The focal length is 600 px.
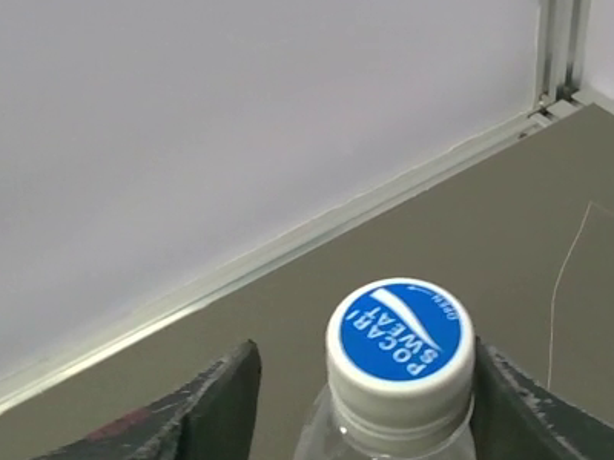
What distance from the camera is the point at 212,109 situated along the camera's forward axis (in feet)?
1.43

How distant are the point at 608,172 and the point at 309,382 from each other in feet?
0.90

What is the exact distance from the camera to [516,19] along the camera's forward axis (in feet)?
1.66

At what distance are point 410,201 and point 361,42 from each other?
124 mm

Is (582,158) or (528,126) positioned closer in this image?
(582,158)

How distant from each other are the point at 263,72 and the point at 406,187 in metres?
0.14

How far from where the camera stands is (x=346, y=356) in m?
0.12

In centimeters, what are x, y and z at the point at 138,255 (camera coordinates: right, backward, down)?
(-12.6, -47.4, 2.0)

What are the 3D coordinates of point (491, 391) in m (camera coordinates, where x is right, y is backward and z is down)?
(0.037, -0.117, 0.033)

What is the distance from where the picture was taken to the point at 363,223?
45.2 centimetres

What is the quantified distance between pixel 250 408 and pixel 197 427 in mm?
43

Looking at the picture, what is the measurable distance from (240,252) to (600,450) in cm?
44.7

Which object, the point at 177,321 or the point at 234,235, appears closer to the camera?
the point at 177,321

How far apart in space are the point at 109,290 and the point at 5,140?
139 millimetres

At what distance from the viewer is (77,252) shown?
0.45m

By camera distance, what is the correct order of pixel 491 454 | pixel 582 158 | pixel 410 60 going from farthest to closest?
pixel 410 60 > pixel 582 158 > pixel 491 454

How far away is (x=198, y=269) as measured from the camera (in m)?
0.50

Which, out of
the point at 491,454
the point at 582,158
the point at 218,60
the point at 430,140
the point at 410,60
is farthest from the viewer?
the point at 430,140

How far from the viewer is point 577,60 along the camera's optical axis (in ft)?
1.75

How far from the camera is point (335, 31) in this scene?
0.44 m

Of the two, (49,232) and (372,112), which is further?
(372,112)

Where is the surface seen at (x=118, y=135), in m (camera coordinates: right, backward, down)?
(-0.122, -0.417, -0.061)

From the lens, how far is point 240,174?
0.47 m
